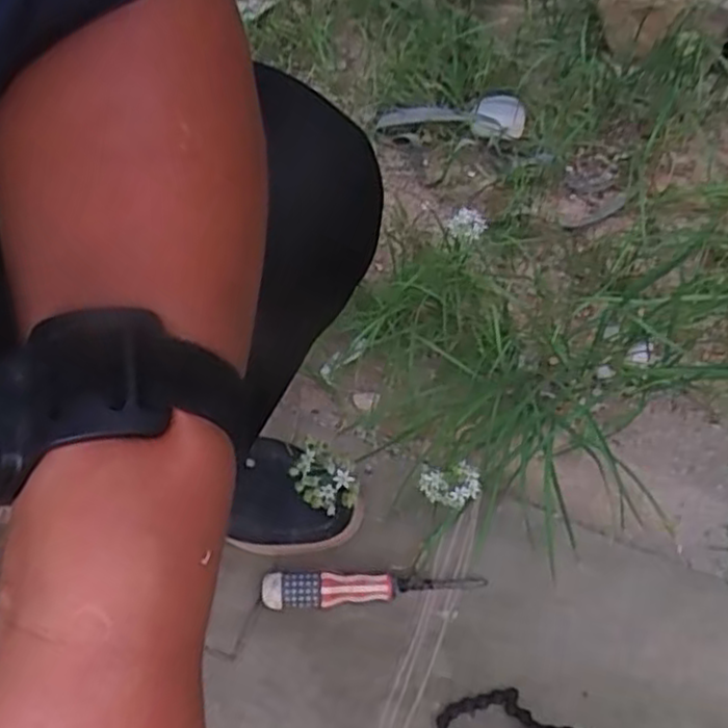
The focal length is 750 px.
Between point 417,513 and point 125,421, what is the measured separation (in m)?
0.518

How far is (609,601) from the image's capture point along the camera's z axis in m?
0.632

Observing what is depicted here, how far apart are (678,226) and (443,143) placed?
280 mm

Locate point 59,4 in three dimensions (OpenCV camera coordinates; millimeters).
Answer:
(-84, -100, 207)

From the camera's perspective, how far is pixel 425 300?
2.292ft

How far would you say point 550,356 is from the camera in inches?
27.59

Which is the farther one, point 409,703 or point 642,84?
point 642,84

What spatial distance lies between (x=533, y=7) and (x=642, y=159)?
226 mm

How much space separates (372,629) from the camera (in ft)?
2.112

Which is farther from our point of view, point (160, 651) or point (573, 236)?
point (573, 236)

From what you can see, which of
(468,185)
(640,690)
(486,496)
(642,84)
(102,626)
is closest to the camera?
(102,626)

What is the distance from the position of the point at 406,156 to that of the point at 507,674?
1.924 ft

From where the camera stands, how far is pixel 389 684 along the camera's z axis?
62.0 cm

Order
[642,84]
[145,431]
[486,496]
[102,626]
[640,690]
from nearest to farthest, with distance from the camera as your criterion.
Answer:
[102,626], [145,431], [640,690], [486,496], [642,84]

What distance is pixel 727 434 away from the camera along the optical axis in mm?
689

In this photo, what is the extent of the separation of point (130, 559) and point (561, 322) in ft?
2.122

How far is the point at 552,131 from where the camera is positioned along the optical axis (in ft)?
2.665

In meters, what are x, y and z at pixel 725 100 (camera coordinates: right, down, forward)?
(0.382, -0.279, 0.789)

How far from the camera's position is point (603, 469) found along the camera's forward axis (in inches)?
25.69

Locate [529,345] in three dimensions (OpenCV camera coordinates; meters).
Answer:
(0.161, -0.018, 0.725)

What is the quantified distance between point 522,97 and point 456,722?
66.3cm

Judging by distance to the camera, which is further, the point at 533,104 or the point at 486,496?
the point at 533,104

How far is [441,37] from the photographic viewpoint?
88.5 centimetres
